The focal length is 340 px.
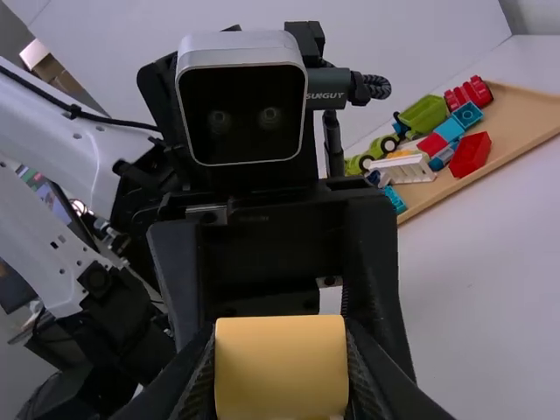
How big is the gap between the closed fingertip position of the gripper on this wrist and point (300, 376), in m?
0.02

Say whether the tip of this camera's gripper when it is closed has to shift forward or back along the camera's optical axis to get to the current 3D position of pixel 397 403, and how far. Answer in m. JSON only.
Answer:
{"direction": "back", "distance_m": 0.040}

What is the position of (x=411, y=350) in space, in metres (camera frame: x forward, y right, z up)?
(0.301, 0.115, -0.121)

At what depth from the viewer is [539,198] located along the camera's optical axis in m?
0.34

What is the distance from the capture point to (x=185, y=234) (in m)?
0.13

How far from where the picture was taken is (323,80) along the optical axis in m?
0.12

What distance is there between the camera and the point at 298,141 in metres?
0.13

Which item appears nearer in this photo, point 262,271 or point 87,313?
point 262,271

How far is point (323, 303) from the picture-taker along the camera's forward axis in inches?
16.81

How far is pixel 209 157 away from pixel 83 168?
15.8 centimetres

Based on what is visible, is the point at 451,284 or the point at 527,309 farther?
the point at 451,284

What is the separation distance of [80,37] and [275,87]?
79.0 cm

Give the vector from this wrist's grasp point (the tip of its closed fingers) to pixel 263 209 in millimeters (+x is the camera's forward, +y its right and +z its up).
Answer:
(49, -8, 37)

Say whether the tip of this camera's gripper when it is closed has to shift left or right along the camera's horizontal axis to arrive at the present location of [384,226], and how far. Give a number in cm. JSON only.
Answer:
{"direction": "right", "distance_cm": 3.9}

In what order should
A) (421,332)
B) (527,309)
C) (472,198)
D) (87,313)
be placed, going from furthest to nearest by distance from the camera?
(472,198) → (87,313) → (421,332) → (527,309)

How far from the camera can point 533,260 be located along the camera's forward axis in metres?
0.29

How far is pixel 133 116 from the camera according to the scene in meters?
0.77

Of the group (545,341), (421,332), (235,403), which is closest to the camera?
(235,403)

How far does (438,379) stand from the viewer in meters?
0.27

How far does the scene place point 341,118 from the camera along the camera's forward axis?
75.6 centimetres

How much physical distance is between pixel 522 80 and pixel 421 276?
1.282ft

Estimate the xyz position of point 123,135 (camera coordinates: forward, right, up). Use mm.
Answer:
(259, -120, 60)

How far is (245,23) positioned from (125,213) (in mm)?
579

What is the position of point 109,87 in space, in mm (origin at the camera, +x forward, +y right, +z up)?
(743, -374, 275)

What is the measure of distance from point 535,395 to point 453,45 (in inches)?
26.92

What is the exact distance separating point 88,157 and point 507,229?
373 mm

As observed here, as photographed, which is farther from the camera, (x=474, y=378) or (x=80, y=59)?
(x=80, y=59)
